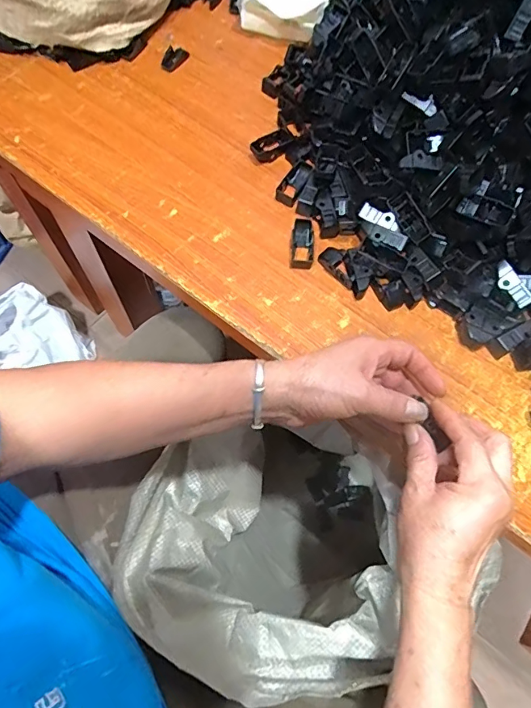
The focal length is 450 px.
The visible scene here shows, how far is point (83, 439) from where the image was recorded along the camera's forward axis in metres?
0.323

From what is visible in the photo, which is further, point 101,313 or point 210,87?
point 101,313

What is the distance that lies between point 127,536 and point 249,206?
0.364m

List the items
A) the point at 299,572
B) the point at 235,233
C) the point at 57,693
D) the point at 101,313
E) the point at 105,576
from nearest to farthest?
the point at 57,693
the point at 105,576
the point at 235,233
the point at 299,572
the point at 101,313

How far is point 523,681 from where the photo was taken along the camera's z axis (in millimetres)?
857

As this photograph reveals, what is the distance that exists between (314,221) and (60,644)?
41.7cm

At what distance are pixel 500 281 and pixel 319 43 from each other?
1.106 ft

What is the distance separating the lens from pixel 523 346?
0.426 m

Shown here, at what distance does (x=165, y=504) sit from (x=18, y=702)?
0.900ft

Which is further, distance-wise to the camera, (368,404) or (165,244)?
(165,244)

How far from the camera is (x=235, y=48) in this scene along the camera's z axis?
586 mm

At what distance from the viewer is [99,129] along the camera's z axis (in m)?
0.516

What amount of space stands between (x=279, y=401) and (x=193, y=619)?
27.3 centimetres

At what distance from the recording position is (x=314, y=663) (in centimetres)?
44.4

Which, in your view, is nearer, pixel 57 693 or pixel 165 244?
pixel 57 693

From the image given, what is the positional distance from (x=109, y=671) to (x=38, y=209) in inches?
28.20

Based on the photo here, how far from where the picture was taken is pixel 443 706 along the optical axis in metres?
0.272

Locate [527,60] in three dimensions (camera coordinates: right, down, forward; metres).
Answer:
(0.240, -0.269, 0.412)

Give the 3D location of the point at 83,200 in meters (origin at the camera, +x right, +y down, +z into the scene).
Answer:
(-0.192, -0.162, 0.474)

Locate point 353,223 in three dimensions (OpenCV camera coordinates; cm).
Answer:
(9.0, -13.3, 45.9)

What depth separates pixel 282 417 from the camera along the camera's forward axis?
0.358 meters

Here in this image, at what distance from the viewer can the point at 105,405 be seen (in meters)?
0.325

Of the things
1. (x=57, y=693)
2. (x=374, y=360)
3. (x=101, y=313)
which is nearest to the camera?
(x=57, y=693)
